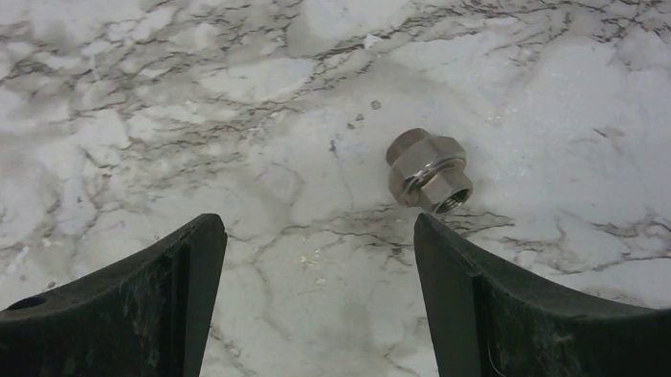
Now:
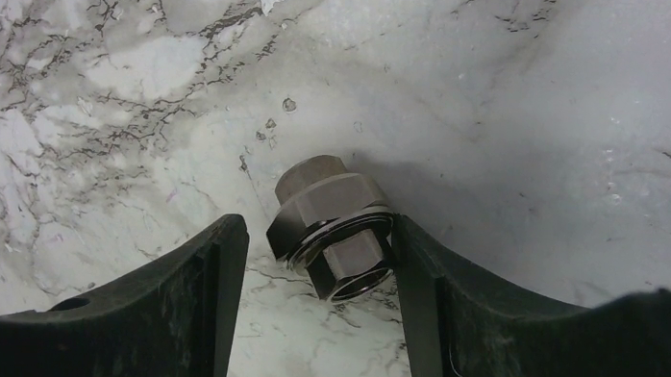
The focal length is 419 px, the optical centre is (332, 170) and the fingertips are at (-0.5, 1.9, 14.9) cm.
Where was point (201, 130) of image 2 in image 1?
[300, 123]
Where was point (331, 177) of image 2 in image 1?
[421, 140]
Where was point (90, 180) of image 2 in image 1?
[177, 167]
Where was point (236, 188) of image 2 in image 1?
[324, 165]
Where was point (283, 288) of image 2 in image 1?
[351, 241]
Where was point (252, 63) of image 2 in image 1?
[351, 78]
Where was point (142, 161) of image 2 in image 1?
[239, 148]
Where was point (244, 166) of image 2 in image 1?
[333, 148]
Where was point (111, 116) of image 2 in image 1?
[216, 114]
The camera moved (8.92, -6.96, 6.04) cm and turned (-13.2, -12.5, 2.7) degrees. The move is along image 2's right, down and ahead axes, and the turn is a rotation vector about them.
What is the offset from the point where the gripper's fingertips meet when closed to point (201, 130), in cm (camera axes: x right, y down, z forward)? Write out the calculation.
Same point in image 1: (300, 123)
Lens distortion: small
Corrected for the turn = (300, 123) rotated by (13.2, 12.5, -2.7) degrees = (388, 19)
Shift in x = 388 - 201 = 187 px
Pixels from centre = 388 - 332 = 56 px
Depth = (focal length · move right - pixels from centre · move ahead) / shift = (419 · 8.92 - 56 · 6.04) / 187 = (3737.48 - 338.24) / 187 = 3399.24 / 187 = 18.2 cm
Right of the camera = (x - centre x) · depth / focal length = (201 - 332) · 18.2 / 419 = -5.7 cm
Down from the camera = (y - centre y) · depth / focal length = (130 - 170) · 18.2 / 419 = -1.7 cm
Offset = (right, down, depth) - fingertips = (-5.7, -1.7, 18.2) - (-0.5, 1.9, 14.9) = (-5.2, -3.6, 3.3) cm
Would closing now pinch that exact spot? no
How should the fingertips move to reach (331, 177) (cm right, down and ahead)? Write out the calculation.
Same point in image 1: (421, 140)
Lens distortion: small
Corrected for the turn = (421, 140) rotated by (13.2, 12.5, -2.7) degrees = (526, 26)
Shift in x = 526 - 331 = 195 px
Pixels from centre = 526 - 332 = 194 px
Depth = (focal length · move right - pixels from centre · move ahead) / shift = (419 · 8.92 - 194 · 6.04) / 195 = (3737.48 - 1171.76) / 195 = 2565.72 / 195 = 13.2 cm
Right of the camera = (x - centre x) · depth / focal length = (331 - 332) · 13.2 / 419 = 0.0 cm
Down from the camera = (y - centre y) · depth / focal length = (177 - 170) · 13.2 / 419 = 0.2 cm
Offset = (right, down, depth) - fingertips = (0.0, 0.2, 13.2) - (-0.5, 1.9, 14.9) = (0.5, -1.7, -1.7) cm
Would closing now pinch that exact spot? no
